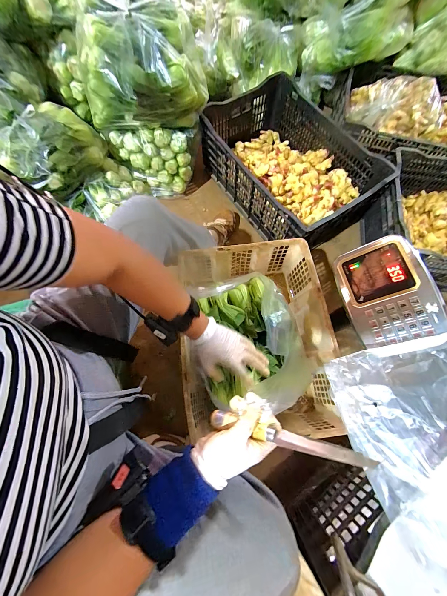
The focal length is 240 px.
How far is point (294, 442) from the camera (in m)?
0.286
